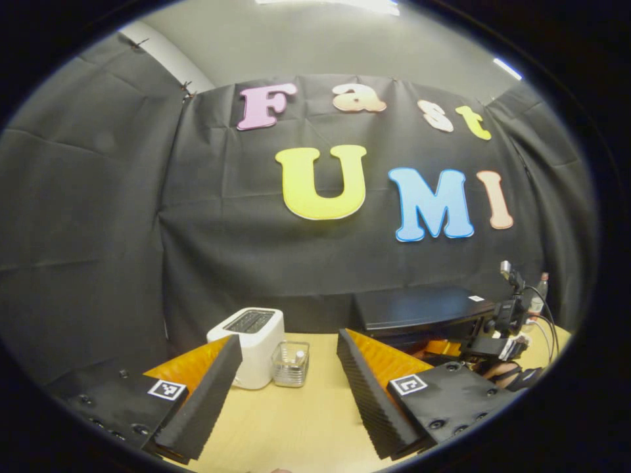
i need the depth for the white toaster at (254, 345)
Tell me briefly. 338mm.
What depth does the camera see pixel (327, 374) at? Tell me briefly. It's roughly 434mm from the lens.
Pixel (280, 251) vs pixel (367, 389): is the first one farther from the camera? yes
